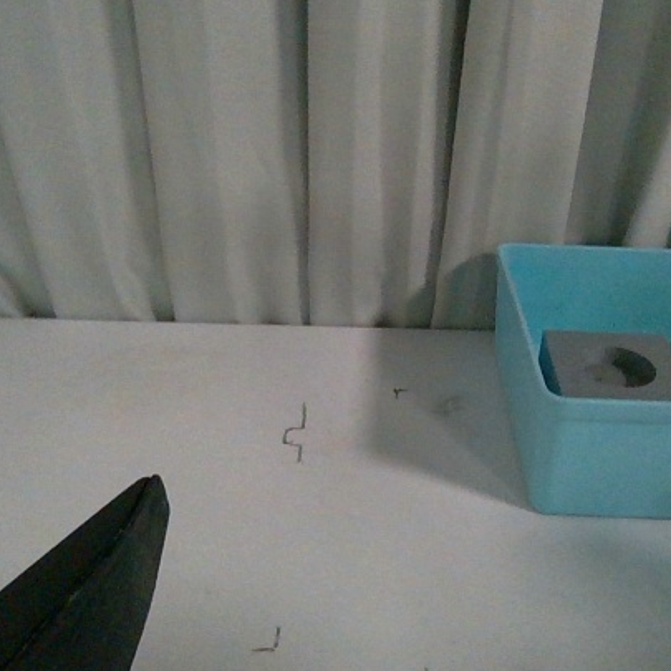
fingertip plane to the blue box located at 603,458: 246 mm
the blue box located at 603,458 lateral offset from jaws: 143 mm to the right
